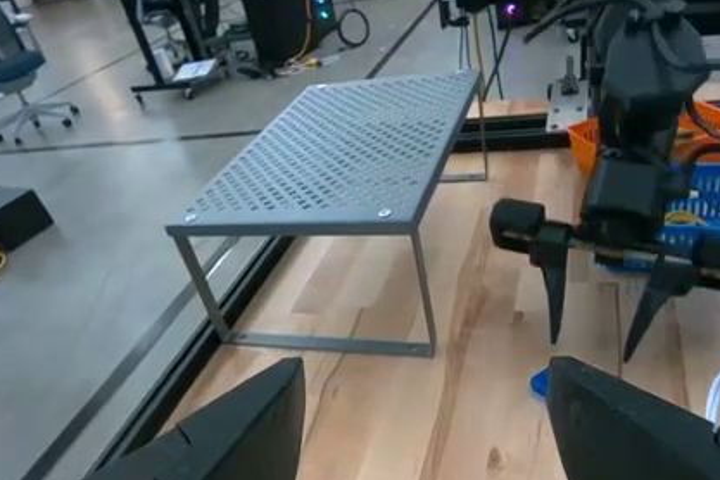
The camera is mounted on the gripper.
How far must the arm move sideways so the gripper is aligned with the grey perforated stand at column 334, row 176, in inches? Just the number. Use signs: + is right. -2.0
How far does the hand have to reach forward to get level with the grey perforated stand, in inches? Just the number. 14.8
